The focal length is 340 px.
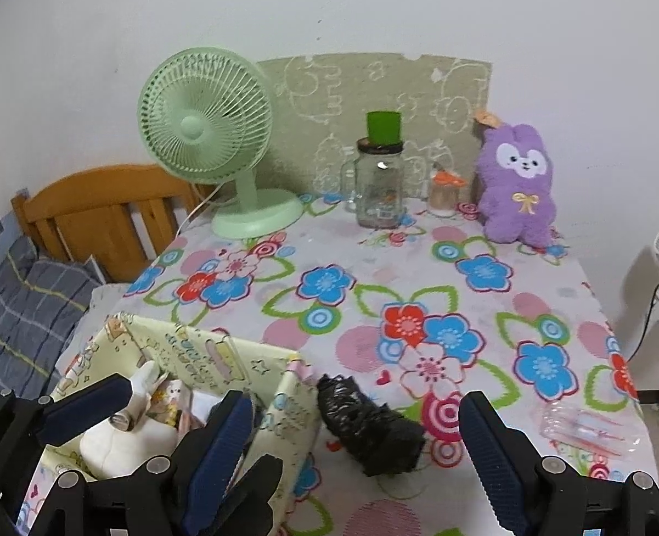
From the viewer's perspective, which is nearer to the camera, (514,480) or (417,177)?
(514,480)

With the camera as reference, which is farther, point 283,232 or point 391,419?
point 283,232

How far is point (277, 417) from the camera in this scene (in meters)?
0.19

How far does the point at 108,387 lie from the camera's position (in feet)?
0.43

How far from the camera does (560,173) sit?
1.752 feet

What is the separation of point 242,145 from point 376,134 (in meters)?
0.19

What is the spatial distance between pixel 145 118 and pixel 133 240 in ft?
1.72

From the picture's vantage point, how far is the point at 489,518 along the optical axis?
18.6 cm

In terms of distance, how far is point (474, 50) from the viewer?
18.04 inches

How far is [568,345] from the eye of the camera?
1.030 feet

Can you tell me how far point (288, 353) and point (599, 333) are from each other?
381 millimetres

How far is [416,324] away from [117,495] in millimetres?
345

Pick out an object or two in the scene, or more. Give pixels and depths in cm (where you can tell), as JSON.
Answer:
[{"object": "grey checked pillow", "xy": [28, 305]}, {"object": "mint green desk fan", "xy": [209, 135], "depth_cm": 41.9}, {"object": "orange lid", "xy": [447, 179], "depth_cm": 51.4}, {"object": "wooden bed headboard", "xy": [99, 206], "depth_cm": 78.9}, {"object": "white plush toy", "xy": [127, 437], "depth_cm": 21.0}, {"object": "yellow bow", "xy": [525, 200], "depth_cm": 46.0}]

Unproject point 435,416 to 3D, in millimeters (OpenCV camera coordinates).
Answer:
(94, 132, 271)

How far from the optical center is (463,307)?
1.256 ft

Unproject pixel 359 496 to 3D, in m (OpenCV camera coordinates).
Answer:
(0.021, 0.177, 0.219)

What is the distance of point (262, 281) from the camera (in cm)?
46.0

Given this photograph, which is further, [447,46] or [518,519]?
[447,46]
